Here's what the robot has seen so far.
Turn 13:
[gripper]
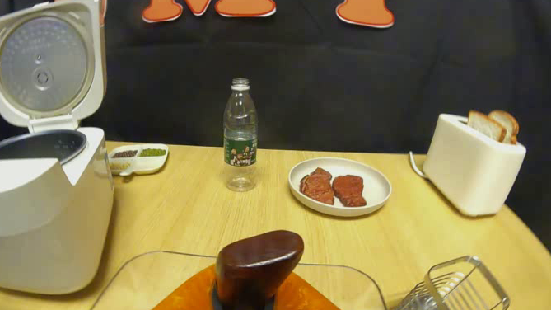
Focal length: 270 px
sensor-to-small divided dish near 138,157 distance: 59.9 cm
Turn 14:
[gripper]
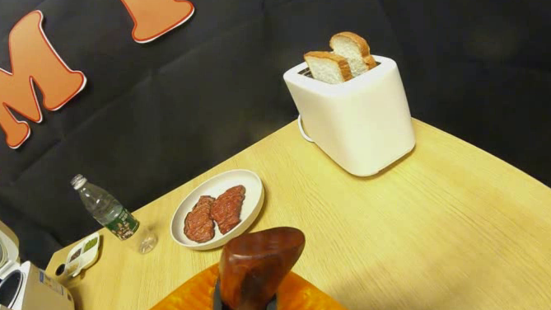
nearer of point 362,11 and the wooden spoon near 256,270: the wooden spoon near 256,270
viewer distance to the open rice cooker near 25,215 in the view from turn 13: 14.2 cm
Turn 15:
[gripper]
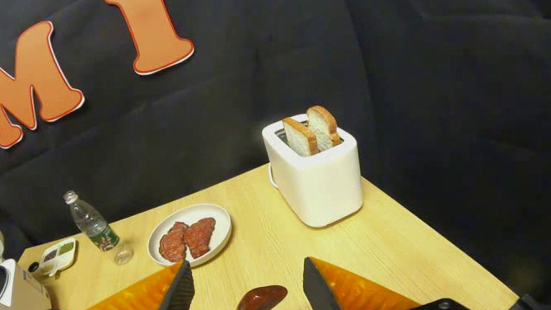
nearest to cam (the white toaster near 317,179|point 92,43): the white toaster near 317,179
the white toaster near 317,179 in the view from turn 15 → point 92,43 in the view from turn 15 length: 64.6 cm
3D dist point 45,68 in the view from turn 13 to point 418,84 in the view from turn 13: 87.7 cm
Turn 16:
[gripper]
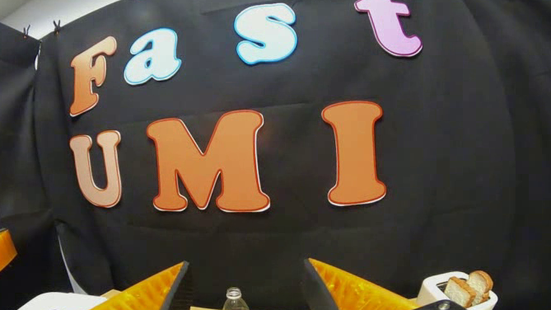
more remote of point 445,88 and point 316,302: point 445,88
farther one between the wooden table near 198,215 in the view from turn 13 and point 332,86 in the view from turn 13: point 332,86 in the view from turn 13
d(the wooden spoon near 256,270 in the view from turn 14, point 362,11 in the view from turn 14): 75.7 cm
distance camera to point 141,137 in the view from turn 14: 62.0 cm
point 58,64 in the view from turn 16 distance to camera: 87.1 cm
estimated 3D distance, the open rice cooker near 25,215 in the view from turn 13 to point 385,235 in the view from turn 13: 46.9 cm
